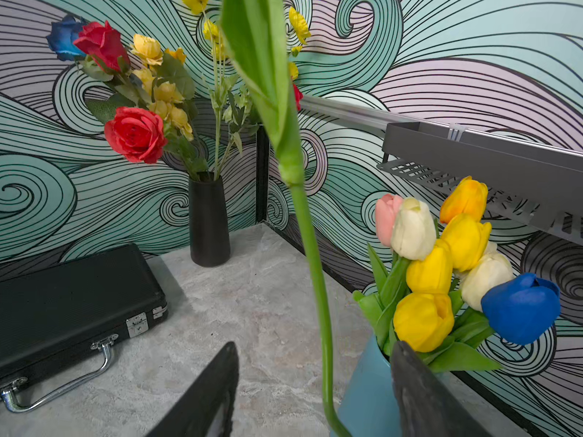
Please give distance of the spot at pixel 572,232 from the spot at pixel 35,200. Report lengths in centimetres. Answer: 82.7
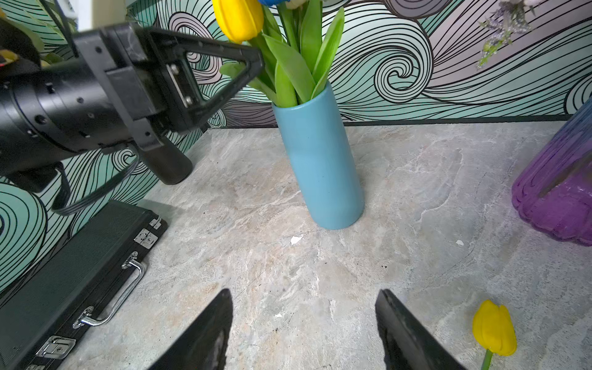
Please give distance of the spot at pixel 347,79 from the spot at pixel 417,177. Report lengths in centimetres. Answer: 27.5
